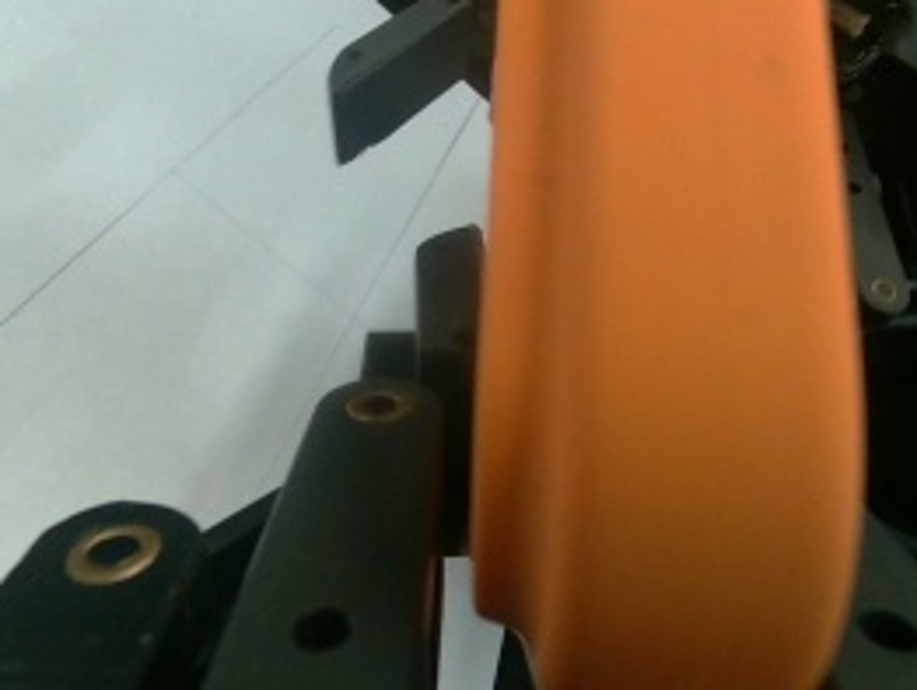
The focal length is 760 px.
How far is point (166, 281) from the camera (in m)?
0.27
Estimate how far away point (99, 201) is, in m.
0.27
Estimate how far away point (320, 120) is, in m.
0.38
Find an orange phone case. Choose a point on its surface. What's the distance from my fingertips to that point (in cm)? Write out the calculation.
Where the fingertips would meet: at (485, 328), depth ≈ 10.8 cm
Orange phone case: at (670, 443), depth ≈ 5.0 cm
Forward = object depth − fingertip depth = 5.0 − 10.8 = -5.8 cm
Right of the fingertips ≈ 1.0 cm
Down from the fingertips ≈ 1.0 cm
Total distance = √(forward² + right² + down²) = √((-5.8)² + 1.0² + 1.0²) = 6.0 cm
